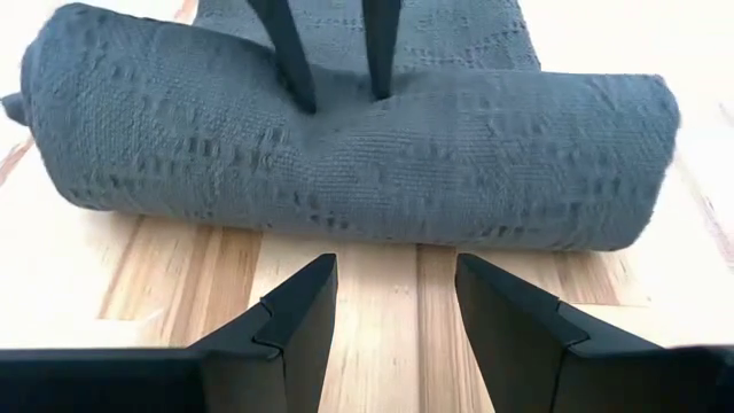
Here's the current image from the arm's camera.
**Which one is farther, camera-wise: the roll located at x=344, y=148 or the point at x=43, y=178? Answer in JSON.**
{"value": "point at x=43, y=178"}

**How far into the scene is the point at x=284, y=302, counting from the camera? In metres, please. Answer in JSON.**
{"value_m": 0.072}

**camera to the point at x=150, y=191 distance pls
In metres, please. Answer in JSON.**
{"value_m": 0.142}

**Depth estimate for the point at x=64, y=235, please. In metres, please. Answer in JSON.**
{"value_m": 0.166}

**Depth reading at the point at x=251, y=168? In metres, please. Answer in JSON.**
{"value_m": 0.135}

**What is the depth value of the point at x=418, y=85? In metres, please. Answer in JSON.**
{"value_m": 0.145}

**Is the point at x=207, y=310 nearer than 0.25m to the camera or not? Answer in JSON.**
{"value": true}

